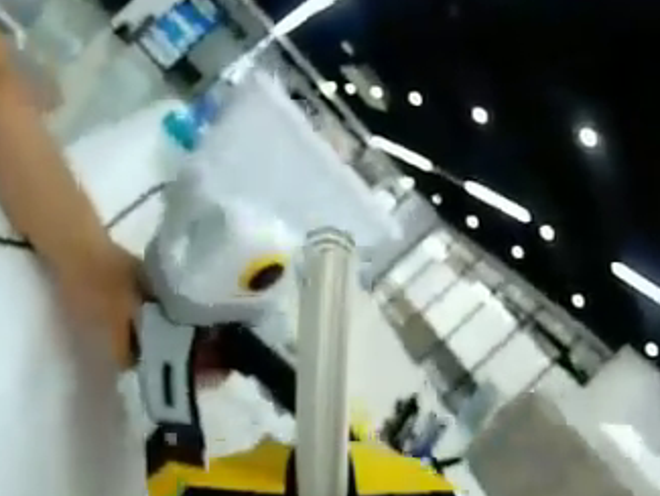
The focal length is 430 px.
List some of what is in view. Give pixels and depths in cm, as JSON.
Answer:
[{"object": "notebook", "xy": [321, 393], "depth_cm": 8.7}]

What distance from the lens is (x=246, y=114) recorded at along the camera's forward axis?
676 millimetres

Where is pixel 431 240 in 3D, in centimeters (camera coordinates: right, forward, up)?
(146.1, 609.4, 10.1)

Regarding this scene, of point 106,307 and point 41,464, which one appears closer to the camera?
point 41,464

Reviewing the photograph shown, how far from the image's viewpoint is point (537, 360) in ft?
17.023

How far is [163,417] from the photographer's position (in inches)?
7.19

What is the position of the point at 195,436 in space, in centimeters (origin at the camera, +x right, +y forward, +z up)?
(-6.3, 18.3, -8.9)

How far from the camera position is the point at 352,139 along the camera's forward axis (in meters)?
6.212

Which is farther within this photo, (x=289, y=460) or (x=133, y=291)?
(x=133, y=291)

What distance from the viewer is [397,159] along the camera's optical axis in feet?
20.234

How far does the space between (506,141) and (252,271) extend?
4381 mm

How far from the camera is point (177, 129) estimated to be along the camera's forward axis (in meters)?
1.007

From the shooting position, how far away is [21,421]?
0.170 meters

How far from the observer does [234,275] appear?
0.689 feet

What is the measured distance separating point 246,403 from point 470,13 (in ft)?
11.339

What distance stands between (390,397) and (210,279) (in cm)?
73.2

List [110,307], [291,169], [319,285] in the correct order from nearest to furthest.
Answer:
[319,285] < [110,307] < [291,169]

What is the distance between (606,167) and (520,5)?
1496mm
